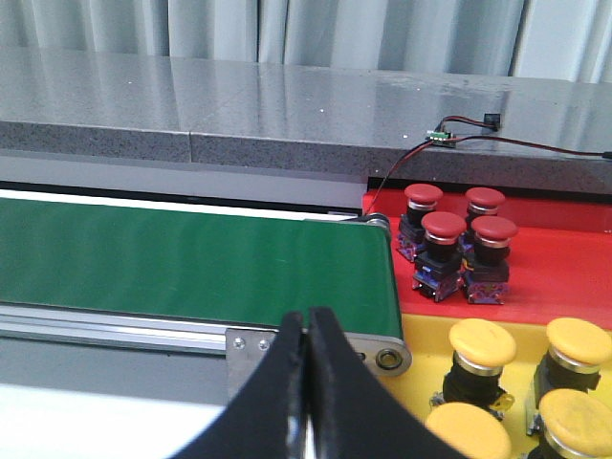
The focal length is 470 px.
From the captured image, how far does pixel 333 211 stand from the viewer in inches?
23.99

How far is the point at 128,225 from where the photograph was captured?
40.5 centimetres

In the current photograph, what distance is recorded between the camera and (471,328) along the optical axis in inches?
11.22

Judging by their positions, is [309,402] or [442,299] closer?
[309,402]

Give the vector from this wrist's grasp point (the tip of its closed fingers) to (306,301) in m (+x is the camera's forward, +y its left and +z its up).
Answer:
(0.201, 0.000, -0.024)

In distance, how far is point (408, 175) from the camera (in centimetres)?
55.9

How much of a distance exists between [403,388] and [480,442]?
0.397 ft

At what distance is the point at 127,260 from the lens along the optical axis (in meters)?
0.35

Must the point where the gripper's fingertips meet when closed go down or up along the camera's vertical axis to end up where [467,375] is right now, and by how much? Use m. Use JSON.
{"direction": "down", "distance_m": 0.060}

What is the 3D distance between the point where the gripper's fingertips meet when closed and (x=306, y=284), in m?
0.22

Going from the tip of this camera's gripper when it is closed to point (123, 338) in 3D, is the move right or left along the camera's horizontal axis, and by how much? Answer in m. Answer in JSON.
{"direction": "left", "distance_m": 0.117}

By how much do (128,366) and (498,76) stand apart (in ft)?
3.47

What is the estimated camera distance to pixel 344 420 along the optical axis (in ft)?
0.23

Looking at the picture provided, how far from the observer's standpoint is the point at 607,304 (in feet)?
1.44

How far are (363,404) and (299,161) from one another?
501mm

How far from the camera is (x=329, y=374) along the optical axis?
8.3 centimetres

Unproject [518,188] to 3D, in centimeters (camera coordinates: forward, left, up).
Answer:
(56.7, -25.8, 3.6)

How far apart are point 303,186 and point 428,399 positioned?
32.3 cm

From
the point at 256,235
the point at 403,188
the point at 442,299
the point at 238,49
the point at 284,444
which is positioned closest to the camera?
the point at 284,444

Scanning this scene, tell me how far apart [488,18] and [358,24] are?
0.29 m

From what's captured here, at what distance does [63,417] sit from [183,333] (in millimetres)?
100

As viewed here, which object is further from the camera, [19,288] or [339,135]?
[339,135]

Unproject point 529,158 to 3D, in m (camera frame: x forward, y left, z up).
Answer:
(0.537, -0.256, 0.068)

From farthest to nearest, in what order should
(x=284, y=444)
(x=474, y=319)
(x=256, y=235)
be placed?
(x=256, y=235) > (x=474, y=319) > (x=284, y=444)

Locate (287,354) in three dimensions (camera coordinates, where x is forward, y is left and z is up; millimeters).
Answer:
(90, 3, -26)

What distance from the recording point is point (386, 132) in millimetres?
602

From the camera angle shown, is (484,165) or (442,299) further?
(484,165)
